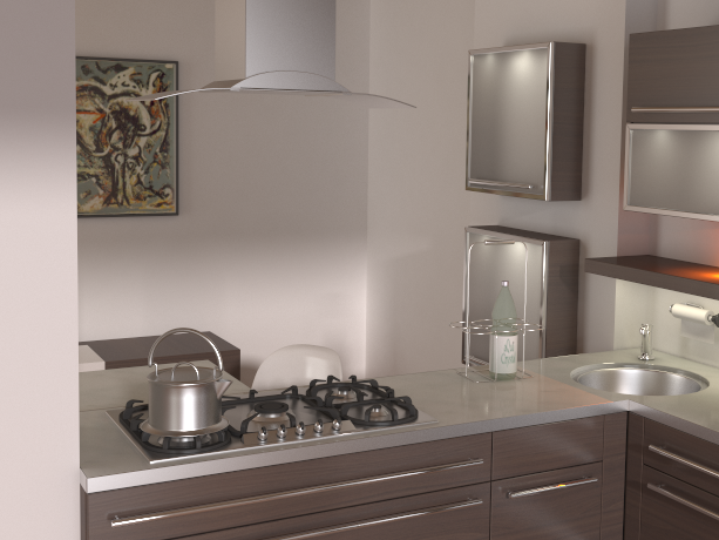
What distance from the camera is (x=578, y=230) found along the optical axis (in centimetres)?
398

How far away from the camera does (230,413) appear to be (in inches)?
117

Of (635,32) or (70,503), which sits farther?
(635,32)

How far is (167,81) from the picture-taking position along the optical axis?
543 centimetres

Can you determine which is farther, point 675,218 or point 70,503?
point 675,218

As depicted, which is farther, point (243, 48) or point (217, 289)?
point (217, 289)

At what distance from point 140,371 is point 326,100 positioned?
2269mm

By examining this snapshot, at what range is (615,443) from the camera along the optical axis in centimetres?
313

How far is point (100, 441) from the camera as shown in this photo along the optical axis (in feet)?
8.99

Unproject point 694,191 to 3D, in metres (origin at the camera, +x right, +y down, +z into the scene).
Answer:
(1.05, -0.24, 3.17)

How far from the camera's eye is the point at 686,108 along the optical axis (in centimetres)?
313

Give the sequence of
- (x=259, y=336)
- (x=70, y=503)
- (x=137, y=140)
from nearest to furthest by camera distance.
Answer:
(x=70, y=503)
(x=137, y=140)
(x=259, y=336)

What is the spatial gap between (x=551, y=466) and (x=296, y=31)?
1441mm

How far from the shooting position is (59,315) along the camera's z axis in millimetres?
2466

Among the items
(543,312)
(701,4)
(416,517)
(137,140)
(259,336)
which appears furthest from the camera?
(259,336)

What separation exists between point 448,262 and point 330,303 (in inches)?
40.5

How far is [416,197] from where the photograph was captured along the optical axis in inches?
216

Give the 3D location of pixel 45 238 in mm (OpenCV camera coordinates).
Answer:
(-709, -73, 2431)

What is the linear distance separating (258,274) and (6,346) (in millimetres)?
3381

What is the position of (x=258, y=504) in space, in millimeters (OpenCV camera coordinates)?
(-248, 581, 2656)

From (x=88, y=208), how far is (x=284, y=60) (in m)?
2.91

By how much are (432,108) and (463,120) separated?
32 centimetres

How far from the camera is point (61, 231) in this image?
2443 millimetres
